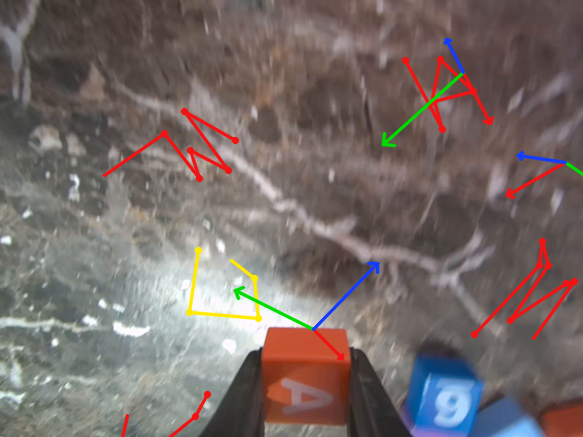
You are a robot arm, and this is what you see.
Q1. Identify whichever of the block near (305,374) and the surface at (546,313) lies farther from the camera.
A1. the surface at (546,313)

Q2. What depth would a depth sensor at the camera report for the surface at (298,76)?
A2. about 11.8 centimetres

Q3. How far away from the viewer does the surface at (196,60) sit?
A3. about 12.1 centimetres

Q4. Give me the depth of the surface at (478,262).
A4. about 12.5 centimetres

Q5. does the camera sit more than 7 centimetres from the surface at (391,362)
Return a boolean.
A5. true

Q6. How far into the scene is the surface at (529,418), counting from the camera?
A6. about 12.4 centimetres

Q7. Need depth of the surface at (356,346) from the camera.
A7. about 13.6 centimetres

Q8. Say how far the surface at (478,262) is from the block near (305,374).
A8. about 10.8 centimetres

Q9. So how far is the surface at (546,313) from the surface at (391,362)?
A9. about 8.7 centimetres

